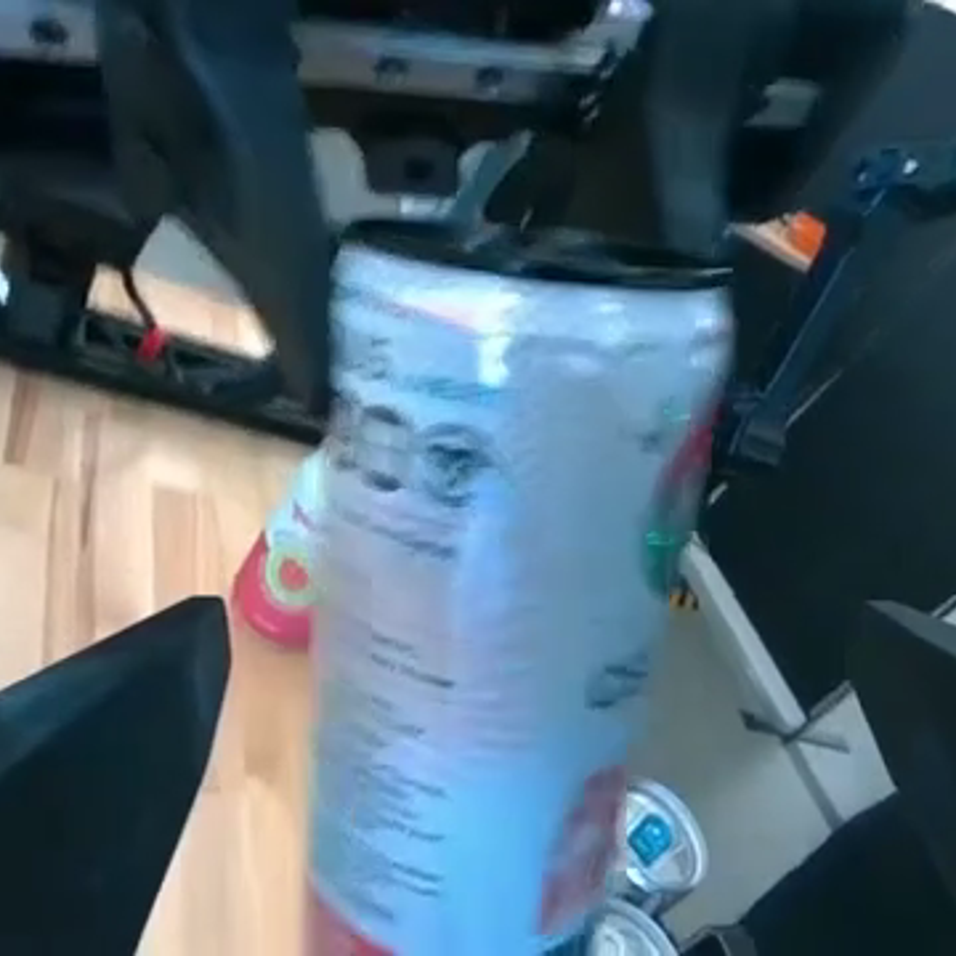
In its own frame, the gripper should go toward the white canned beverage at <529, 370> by 0.002 meters left and 0.033 meters up.
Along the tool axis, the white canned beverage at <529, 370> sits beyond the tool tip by 0.008 meters.
